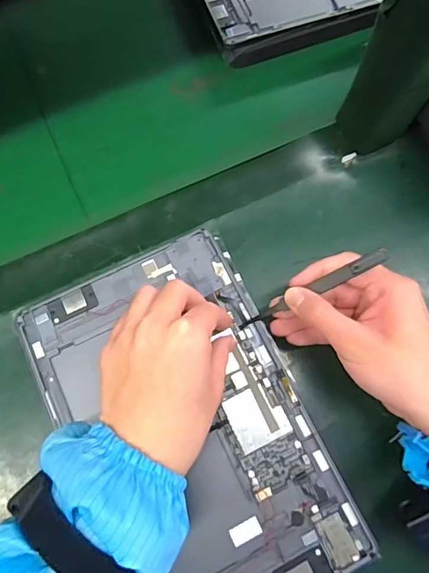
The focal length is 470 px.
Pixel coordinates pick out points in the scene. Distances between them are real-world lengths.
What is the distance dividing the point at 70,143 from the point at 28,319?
0.184 m

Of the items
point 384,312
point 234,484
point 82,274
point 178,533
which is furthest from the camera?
point 82,274

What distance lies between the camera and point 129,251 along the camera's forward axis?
0.398 meters

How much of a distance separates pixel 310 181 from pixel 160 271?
6.29 inches

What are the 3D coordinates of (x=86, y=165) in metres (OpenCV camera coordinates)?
(-0.122, -0.116, 0.430)

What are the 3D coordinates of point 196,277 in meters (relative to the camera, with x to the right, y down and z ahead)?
(-0.015, -0.008, 0.366)

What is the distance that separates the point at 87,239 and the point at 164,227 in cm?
6.8

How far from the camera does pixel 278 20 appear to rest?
450mm

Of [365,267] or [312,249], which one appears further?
[312,249]

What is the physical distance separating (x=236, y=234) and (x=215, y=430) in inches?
6.31

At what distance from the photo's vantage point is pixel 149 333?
279 mm

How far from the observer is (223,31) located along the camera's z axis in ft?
1.454

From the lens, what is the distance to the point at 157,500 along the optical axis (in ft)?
0.814

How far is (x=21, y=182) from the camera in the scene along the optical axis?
1.400 feet

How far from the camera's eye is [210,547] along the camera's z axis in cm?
33.6

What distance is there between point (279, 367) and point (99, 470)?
15.9 centimetres

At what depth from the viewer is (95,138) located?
441 mm

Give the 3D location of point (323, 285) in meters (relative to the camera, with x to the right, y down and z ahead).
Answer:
(0.076, -0.002, 0.335)

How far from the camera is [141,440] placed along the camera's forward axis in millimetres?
259

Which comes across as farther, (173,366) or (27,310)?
(27,310)

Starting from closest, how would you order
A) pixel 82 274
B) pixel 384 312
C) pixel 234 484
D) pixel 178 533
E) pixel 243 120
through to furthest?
pixel 178 533
pixel 384 312
pixel 234 484
pixel 82 274
pixel 243 120

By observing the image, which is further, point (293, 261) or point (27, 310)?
point (293, 261)

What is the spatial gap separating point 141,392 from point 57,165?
25.9cm
